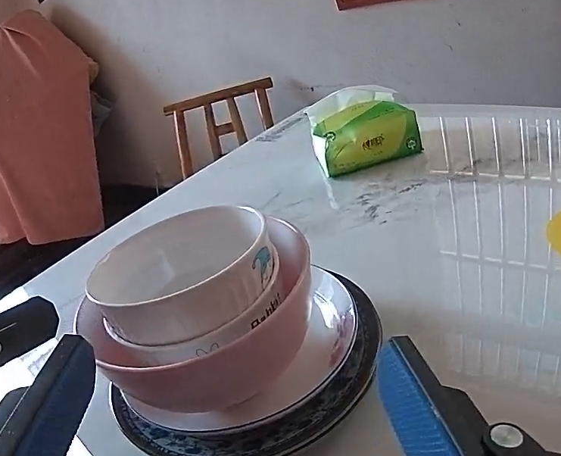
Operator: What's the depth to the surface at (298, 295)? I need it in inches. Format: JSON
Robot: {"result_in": 9.6}
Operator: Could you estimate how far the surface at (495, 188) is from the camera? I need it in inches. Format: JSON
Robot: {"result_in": 17.8}
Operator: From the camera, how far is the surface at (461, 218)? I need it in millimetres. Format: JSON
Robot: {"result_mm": 424}
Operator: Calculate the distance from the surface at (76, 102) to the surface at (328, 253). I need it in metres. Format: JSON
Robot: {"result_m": 1.976}
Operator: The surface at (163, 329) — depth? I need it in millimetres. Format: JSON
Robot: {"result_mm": 223}
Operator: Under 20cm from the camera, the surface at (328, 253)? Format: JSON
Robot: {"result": false}
